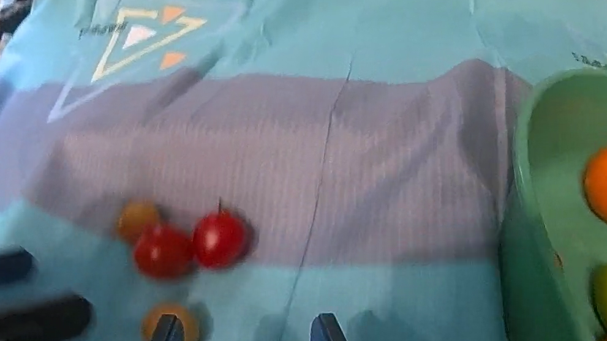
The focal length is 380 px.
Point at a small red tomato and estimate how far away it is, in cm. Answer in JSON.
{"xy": [163, 250], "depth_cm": 18.8}
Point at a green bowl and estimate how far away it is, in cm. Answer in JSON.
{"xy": [561, 230], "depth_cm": 15.6}
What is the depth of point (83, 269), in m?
0.212
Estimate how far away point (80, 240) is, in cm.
22.2
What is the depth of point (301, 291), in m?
0.174
